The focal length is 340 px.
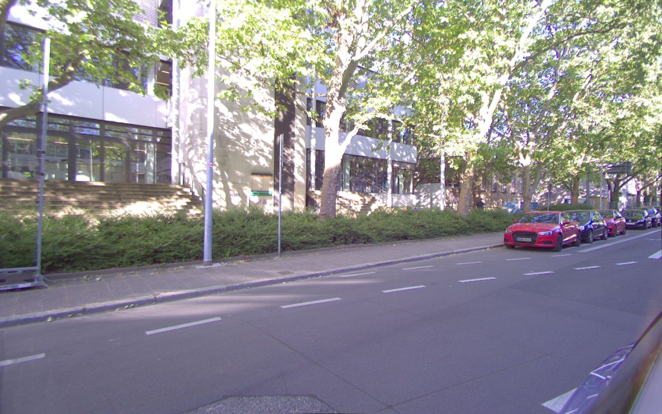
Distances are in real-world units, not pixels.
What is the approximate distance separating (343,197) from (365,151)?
966cm

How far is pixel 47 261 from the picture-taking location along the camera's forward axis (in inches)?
251

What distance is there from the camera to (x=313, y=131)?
21.5 m

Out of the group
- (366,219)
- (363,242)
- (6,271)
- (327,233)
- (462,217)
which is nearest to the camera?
(6,271)

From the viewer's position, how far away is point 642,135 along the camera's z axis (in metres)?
32.6

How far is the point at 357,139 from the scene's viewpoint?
29338 millimetres

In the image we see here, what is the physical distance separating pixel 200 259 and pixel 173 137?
1013cm

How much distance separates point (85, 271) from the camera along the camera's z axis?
21.7 ft

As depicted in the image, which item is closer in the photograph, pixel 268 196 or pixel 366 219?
pixel 366 219

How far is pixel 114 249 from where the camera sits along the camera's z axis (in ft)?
23.5

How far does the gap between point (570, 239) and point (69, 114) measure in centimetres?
2265

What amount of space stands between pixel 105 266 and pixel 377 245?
7.84 metres

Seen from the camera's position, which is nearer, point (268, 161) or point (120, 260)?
point (120, 260)

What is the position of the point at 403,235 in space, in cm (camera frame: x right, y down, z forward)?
(304, 122, 1345)

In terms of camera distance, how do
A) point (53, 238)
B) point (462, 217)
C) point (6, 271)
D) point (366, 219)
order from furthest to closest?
point (462, 217), point (366, 219), point (53, 238), point (6, 271)

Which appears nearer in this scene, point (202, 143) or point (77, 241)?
point (77, 241)

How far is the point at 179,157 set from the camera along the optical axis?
57.5ft

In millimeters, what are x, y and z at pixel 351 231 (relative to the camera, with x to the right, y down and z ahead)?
(839, 896, 11300)

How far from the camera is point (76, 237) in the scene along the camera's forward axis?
685 cm

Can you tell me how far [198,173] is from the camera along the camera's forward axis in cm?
1652

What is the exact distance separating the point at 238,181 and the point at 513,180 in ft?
173

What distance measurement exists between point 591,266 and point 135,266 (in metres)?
10.8

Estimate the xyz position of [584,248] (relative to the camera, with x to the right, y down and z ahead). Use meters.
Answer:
(9.24, 1.56, 12.28)
